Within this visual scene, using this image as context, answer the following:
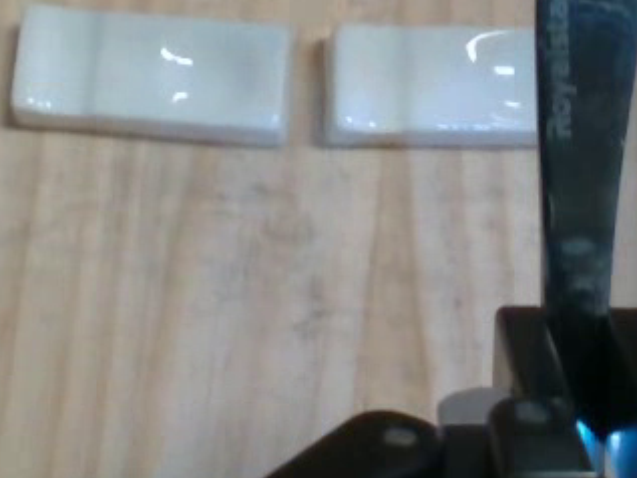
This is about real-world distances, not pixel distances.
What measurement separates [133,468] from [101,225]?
0.068 meters

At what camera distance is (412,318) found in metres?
0.342

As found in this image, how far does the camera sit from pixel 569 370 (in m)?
0.176

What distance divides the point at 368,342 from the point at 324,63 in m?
0.082

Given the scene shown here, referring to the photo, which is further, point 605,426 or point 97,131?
point 97,131

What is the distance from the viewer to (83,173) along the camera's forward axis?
0.347 meters

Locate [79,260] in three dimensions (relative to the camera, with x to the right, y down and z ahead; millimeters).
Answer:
(-67, 6, 343)

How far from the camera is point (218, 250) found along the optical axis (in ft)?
1.129

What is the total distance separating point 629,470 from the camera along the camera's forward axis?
0.156 m

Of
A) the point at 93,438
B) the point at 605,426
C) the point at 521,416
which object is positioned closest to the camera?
the point at 521,416

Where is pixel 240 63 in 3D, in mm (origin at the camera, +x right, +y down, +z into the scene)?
(-22, -49, 336)

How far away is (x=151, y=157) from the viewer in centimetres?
34.9

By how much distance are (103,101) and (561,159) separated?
191 millimetres

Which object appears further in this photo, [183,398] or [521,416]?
[183,398]

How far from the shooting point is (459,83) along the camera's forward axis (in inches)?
13.36

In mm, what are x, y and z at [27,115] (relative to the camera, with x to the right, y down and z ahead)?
(-80, -34, 338)

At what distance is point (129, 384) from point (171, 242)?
0.134ft

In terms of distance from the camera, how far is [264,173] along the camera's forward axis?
349 mm

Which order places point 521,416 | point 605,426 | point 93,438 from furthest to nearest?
point 93,438 → point 605,426 → point 521,416

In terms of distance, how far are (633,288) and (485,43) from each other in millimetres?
82

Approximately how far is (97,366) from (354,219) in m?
0.082

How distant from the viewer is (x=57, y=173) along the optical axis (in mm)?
347
